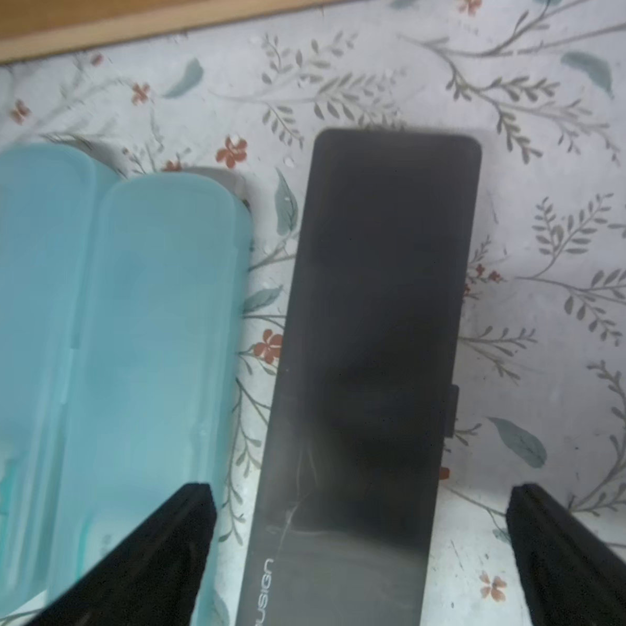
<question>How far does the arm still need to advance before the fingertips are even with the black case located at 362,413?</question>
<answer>The black case located at 362,413: 1.8 in.</answer>
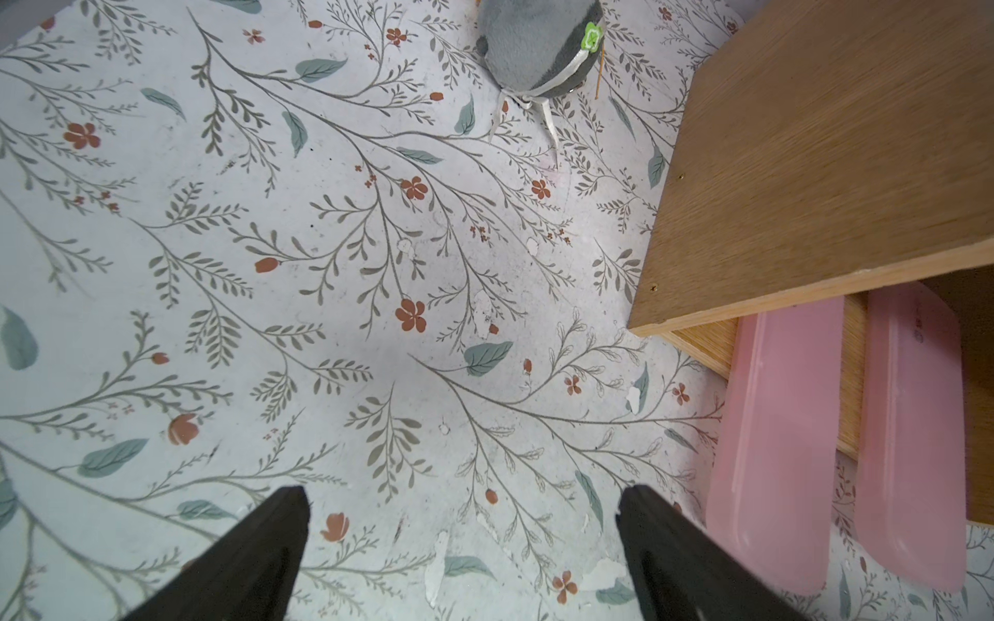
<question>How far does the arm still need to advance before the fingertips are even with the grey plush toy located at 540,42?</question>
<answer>The grey plush toy located at 540,42: 7.1 in.</answer>
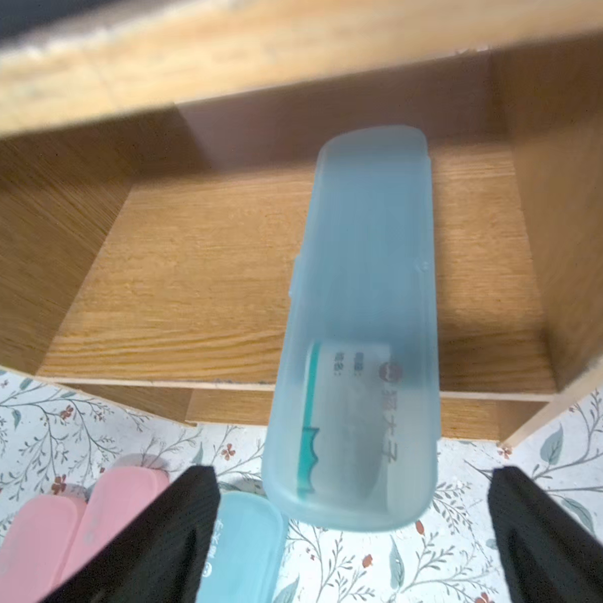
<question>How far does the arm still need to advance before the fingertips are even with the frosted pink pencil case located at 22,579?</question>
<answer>The frosted pink pencil case located at 22,579: 4.2 in.</answer>
